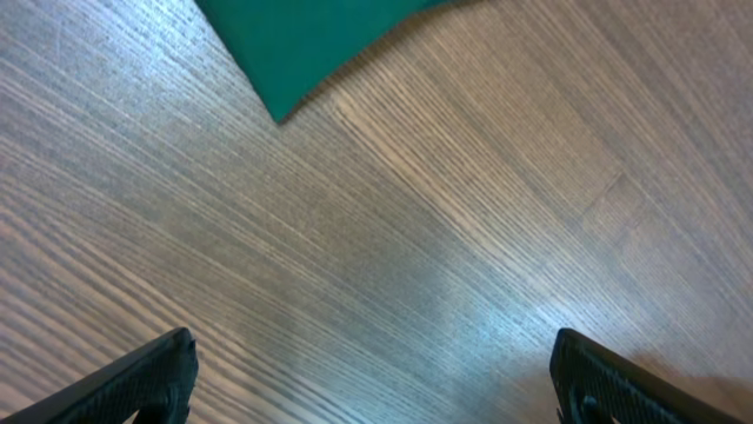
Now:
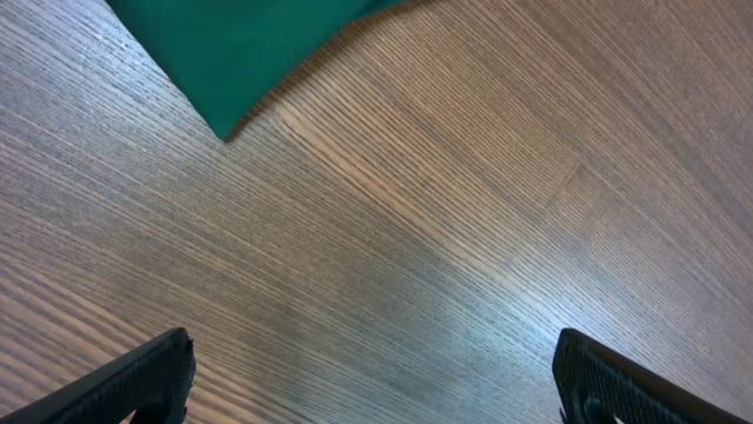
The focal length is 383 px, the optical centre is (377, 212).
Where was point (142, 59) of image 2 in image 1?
[204, 34]
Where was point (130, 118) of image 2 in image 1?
[186, 93]
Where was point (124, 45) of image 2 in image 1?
[186, 18]
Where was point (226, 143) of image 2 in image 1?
[279, 125]
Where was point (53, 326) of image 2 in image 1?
[97, 295]
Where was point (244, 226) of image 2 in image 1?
[289, 211]
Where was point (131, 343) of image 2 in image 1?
[170, 317]
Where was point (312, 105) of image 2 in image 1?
[367, 94]
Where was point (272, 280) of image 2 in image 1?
[312, 266]
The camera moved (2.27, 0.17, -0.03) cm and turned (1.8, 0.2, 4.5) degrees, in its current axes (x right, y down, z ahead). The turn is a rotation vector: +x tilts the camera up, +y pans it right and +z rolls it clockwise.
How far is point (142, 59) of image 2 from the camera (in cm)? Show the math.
Match in image 1: (204, 34)
Lens distortion: small
Without the rotation = (204, 34) rotated by (-1.8, -0.2, -4.5) degrees = (192, 62)
Parallax in x = 192 - 142 = 50 px
Pixels from centre = 192 - 377 = -185 px
Depth = (focal length * move right - pixels from centre * move ahead) / parallax = (383 * 2.27 - (-185) * (-0.03)) / 50 = (869.41 - 5.55) / 50 = 863.86 / 50 = 17.3 cm
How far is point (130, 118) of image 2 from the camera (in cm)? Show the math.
Match in image 1: (186, 93)
Lens distortion: small
Without the rotation = (186, 93) rotated by (-1.8, -0.2, -4.5) degrees = (178, 121)
Parallax in x = 178 - 130 = 48 px
Pixels from centre = 178 - 377 = -199 px
Depth = (focal length * move right - pixels from centre * move ahead) / parallax = (383 * 2.27 - (-199) * (-0.03)) / 48 = (869.41 - 5.97) / 48 = 863.44 / 48 = 18.0 cm
